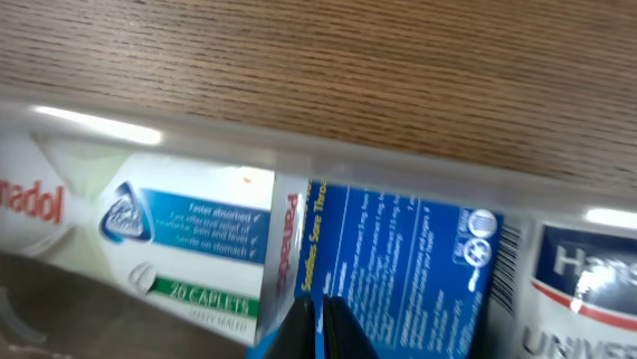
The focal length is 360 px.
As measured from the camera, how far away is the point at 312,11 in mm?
144

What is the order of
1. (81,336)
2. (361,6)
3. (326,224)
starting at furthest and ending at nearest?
(81,336)
(361,6)
(326,224)

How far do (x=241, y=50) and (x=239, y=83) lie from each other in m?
0.01

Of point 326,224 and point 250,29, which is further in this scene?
point 250,29

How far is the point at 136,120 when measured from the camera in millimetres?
152

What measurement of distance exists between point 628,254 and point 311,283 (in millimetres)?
95

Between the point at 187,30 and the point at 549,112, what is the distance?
0.494 feet

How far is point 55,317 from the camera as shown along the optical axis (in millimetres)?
170

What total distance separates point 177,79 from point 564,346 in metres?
0.17

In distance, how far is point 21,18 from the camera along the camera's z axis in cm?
15.3

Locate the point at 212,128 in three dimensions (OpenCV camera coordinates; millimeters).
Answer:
(-44, -21, 152)

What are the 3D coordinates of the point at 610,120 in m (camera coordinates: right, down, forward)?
(0.118, -0.024, 0.142)

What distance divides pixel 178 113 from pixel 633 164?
0.19 meters

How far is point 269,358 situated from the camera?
0.06m

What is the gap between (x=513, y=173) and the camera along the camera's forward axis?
14.6 cm

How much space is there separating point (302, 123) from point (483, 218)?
0.08m

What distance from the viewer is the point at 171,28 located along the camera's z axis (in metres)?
0.15

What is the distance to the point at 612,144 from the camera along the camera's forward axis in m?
0.14

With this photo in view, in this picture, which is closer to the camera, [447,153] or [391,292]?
[391,292]

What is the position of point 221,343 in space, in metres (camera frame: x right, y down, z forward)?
(-0.044, 0.075, 0.166)

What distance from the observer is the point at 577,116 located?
5.60 inches

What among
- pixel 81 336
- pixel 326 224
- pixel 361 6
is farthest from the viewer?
pixel 81 336

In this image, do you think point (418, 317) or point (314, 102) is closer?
point (418, 317)
